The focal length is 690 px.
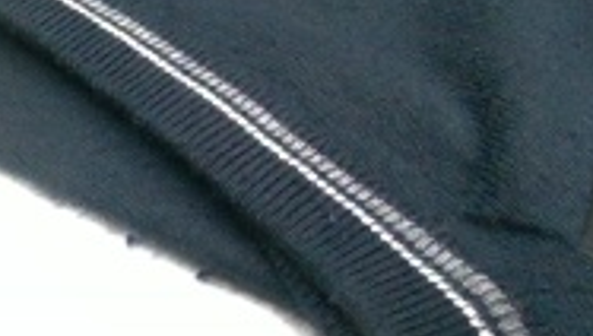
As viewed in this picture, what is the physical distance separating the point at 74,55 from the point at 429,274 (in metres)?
0.090

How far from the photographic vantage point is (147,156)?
0.142m

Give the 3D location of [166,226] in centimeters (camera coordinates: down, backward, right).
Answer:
(1.2, -13.4, -2.6)

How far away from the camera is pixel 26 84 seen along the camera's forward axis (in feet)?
0.493

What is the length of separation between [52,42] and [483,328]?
10.8 centimetres

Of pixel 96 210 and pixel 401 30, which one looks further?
pixel 401 30

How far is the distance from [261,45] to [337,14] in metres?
0.029

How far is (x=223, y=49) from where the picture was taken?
16.1 cm

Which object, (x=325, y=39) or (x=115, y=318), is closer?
(x=115, y=318)

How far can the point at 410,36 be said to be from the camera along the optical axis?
180mm

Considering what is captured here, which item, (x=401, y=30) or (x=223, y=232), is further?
(x=401, y=30)

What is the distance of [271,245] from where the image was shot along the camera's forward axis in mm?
130

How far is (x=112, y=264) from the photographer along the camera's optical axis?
132 mm

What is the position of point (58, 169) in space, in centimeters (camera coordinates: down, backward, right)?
(0.0, -14.0, -5.0)

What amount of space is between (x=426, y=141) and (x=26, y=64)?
0.300ft

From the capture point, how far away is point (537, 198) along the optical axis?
0.470ft

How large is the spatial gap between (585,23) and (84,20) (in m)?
0.132

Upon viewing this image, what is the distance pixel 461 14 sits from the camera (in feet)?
0.606

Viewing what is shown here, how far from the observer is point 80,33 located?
0.155 m

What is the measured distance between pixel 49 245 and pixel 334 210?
5.6 centimetres

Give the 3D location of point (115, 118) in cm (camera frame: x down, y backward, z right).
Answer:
(-1.1, -14.6, -3.9)
